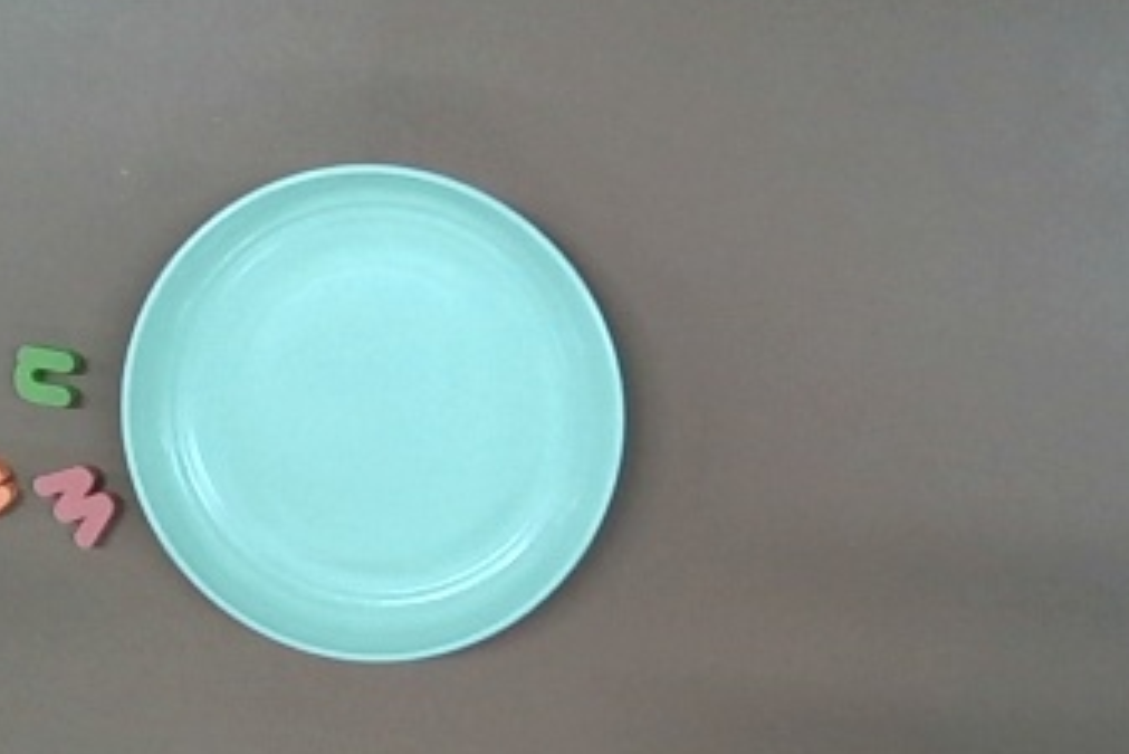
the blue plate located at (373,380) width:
197 mm
